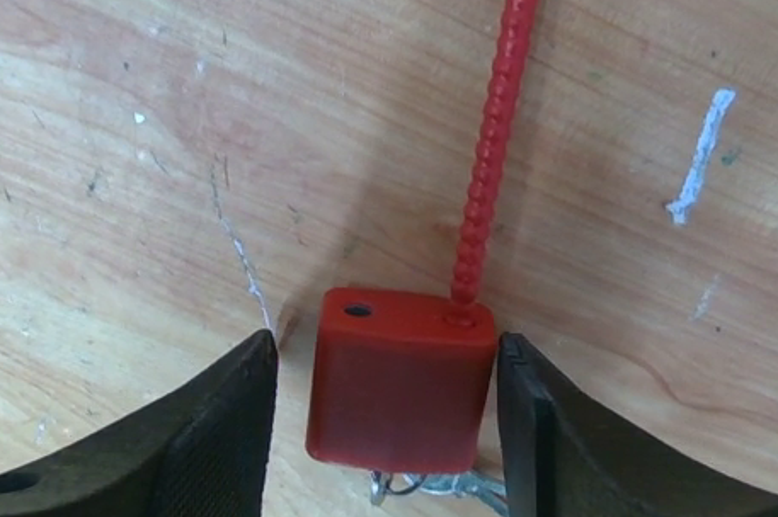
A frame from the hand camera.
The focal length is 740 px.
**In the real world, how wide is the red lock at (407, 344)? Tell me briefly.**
Measured across, the red lock at (407, 344) comes to 3.3cm.

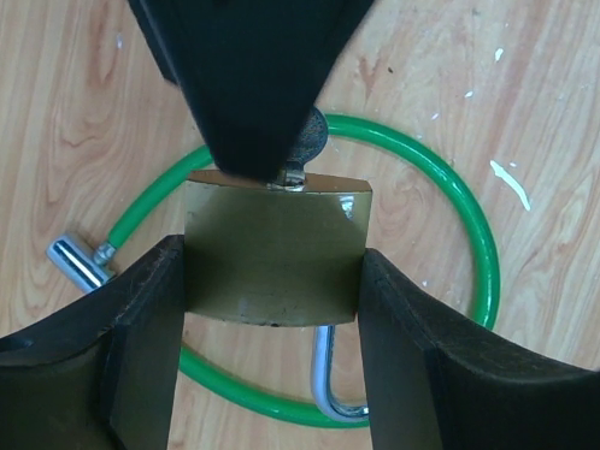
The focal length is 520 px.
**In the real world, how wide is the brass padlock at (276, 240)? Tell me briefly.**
Measured across, the brass padlock at (276, 240) comes to 4.6cm.

